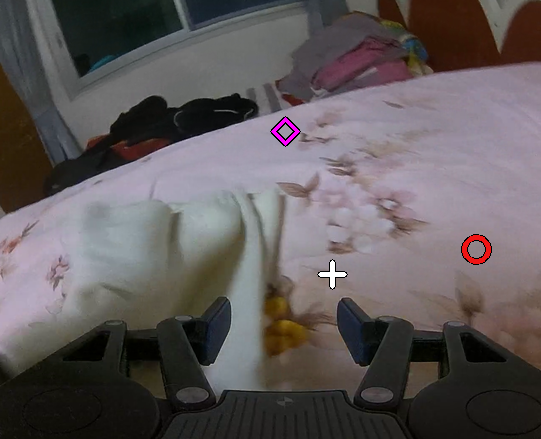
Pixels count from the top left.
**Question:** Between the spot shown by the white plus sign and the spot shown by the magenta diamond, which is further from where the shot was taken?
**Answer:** spot shown by the magenta diamond

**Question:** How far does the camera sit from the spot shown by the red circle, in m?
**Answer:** 0.205

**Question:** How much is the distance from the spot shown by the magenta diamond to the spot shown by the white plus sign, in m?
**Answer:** 0.271

